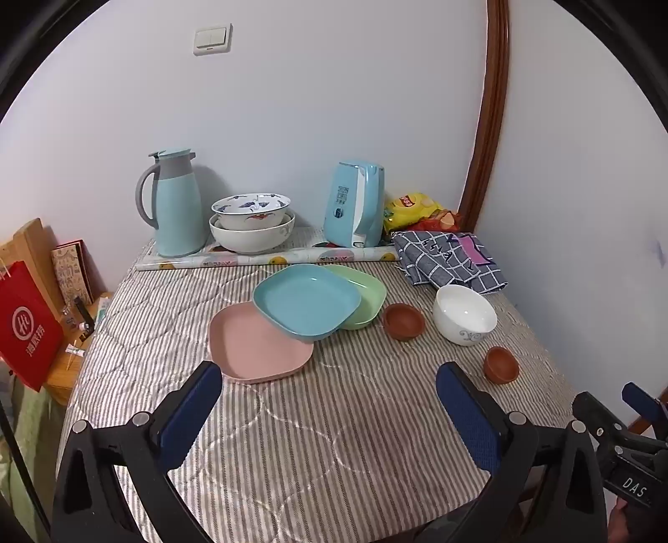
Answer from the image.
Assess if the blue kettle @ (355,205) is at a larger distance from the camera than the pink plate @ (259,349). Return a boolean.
true
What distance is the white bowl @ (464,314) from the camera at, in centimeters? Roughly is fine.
approximately 43cm
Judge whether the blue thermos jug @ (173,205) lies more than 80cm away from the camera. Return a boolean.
false
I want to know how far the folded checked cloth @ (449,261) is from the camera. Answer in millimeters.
approximately 556mm
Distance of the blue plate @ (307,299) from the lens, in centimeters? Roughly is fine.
approximately 40cm
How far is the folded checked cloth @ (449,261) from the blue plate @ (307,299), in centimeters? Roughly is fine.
approximately 36cm
